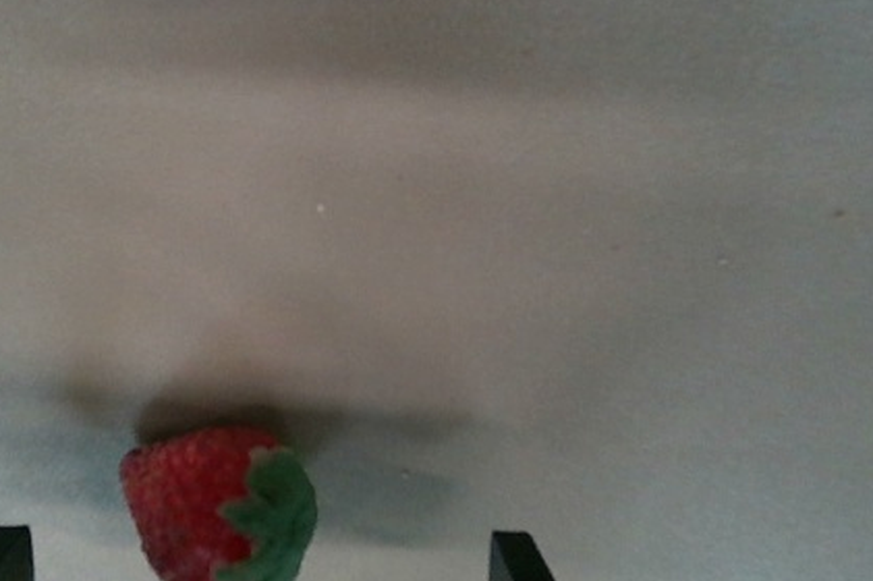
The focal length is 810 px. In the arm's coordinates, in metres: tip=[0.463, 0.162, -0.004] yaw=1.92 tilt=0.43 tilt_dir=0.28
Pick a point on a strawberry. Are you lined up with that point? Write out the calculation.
Strawberry: at (222, 503)
Where the gripper would land: (270, 535)
Offset right in the image ~ -0.005 m
Offset up in the image ~ 0.034 m
Image right, in the arm's axes = (cos(yaw), sin(yaw)) = (cos(1.92), sin(1.92)) = (-0.342, 0.940)
Image up, in the arm's axes = (-sin(yaw), cos(yaw)) = (-0.940, -0.342)
Move = offset right * image right + offset up * image up = -0.005 * (-0.342, 0.940) + 0.034 * (-0.940, -0.342) = (-0.030, -0.016) m
Goal = tip + move = (0.463, 0.162) + (-0.030, -0.016) = (0.433, 0.146) m
Distance to move = sqrt((-0.030)**2 + (-0.016)**2) = 0.034 m
Lined up (within 0.02 m)? 0.034 >= 0.02, so no
